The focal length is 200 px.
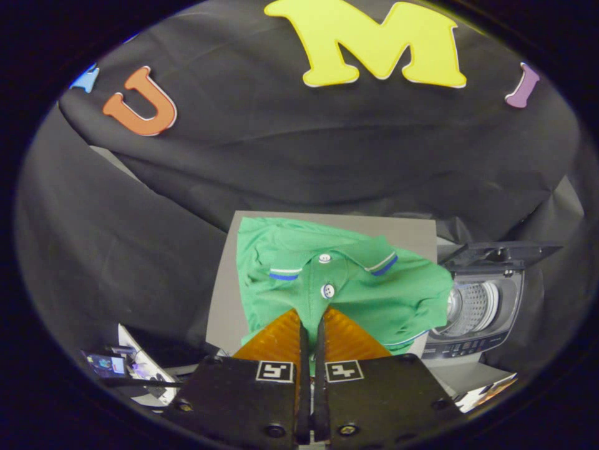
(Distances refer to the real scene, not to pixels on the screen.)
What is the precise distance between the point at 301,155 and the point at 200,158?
37.0 cm

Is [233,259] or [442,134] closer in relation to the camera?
[233,259]

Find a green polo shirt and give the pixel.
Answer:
(340, 282)

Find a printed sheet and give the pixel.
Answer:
(486,391)

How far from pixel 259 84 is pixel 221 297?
20.23 inches

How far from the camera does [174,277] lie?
904mm

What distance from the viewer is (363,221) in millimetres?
308

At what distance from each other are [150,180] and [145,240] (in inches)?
12.56

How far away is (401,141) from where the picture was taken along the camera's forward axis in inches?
19.45

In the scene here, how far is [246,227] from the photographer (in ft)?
1.146

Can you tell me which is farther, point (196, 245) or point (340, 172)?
point (196, 245)

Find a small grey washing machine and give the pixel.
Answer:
(481,313)

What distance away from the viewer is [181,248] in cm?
93.4

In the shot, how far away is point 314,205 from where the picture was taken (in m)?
1.029

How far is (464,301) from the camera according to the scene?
55.5 centimetres

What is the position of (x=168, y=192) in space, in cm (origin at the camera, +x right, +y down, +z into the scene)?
(-63.0, -17.7, 80.3)

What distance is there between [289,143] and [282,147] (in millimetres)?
32

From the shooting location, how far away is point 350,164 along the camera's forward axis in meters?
0.650

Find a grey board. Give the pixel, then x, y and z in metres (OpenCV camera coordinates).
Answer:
(224, 293), at (-0.136, 0.139, 0.325)

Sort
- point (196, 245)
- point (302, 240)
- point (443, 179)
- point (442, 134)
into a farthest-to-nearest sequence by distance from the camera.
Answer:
point (196, 245) → point (443, 179) → point (442, 134) → point (302, 240)

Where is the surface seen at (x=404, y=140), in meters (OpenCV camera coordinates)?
(0.306, -0.291, 0.491)
